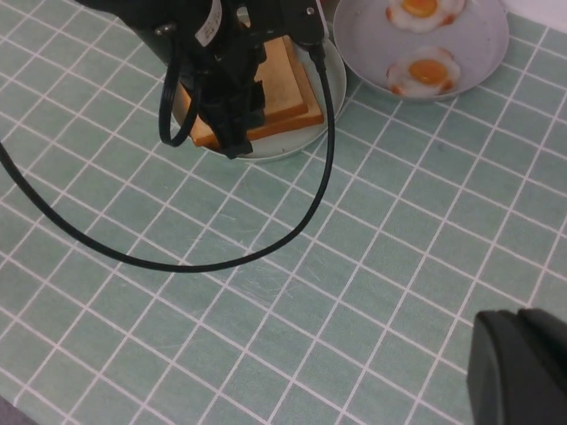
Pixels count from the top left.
<question>please estimate depth for the point at column 323, row 294</question>
<answer>roughly 48.7 centimeters</answer>
<question>between the point at column 394, row 379 and the point at column 100, row 35 which is further from camera</question>
<answer>the point at column 100, row 35</answer>
<question>The point at column 220, row 373 to the point at column 449, row 146, how far?</question>
<answer>roughly 31.6 centimeters</answer>
<question>What's the depth of the point at column 309, row 22 in this frame?</question>
<answer>roughly 40.0 centimeters</answer>
<question>From this vantage point, how far off is the point at column 220, row 373?</question>
<answer>roughly 46.3 centimeters</answer>
